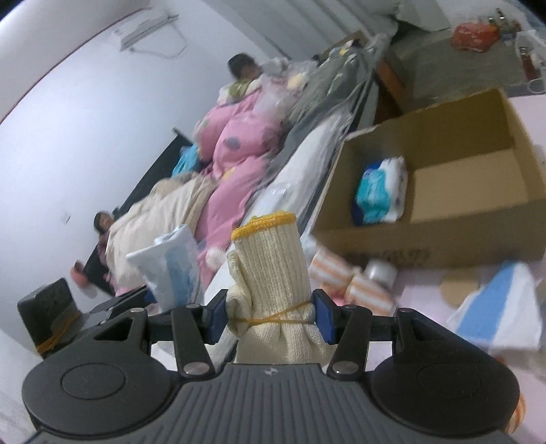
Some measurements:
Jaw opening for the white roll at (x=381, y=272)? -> About 32mm across.
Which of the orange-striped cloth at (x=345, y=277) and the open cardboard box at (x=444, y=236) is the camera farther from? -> The farther one is the orange-striped cloth.
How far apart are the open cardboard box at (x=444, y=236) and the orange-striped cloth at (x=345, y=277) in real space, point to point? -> About 133mm apart.
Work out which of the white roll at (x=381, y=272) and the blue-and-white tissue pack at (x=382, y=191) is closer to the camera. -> The white roll.
